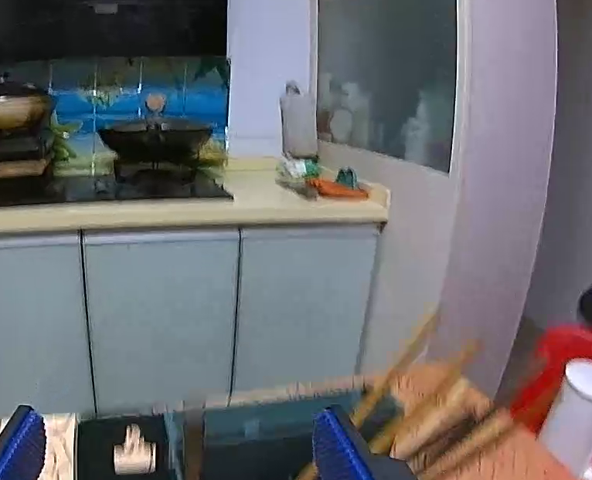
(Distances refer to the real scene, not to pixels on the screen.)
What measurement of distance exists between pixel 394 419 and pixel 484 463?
272 mm

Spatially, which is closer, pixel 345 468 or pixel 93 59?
pixel 345 468

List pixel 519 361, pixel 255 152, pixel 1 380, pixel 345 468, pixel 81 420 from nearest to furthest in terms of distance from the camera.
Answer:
pixel 345 468, pixel 81 420, pixel 1 380, pixel 255 152, pixel 519 361

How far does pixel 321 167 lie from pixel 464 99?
72.5 cm

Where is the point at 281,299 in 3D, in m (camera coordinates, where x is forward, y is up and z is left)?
(1.205, -0.151, 0.035)

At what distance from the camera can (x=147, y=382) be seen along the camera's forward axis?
3.740ft

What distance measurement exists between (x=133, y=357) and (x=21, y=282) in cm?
33.7

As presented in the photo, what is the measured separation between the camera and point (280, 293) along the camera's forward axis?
1.199 m

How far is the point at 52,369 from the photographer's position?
103.5 cm

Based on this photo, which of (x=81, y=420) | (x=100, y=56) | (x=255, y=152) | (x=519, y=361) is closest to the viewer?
(x=81, y=420)

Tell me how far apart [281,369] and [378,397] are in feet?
3.440

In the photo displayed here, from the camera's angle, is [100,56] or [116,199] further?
[100,56]

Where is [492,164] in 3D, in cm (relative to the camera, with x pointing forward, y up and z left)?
(98.3, 17.1, -44.0)

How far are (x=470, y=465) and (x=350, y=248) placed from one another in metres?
0.792

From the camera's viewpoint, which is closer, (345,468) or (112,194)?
(345,468)

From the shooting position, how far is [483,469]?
0.471 m

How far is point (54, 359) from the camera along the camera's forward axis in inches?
40.54

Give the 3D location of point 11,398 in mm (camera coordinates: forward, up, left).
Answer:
(1013, -405, 719)

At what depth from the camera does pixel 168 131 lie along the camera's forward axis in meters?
1.124

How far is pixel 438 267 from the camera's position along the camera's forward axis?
104.6 cm

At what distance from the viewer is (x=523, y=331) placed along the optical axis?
2.370 metres

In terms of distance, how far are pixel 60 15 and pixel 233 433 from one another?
1368mm

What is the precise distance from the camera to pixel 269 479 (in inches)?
10.91
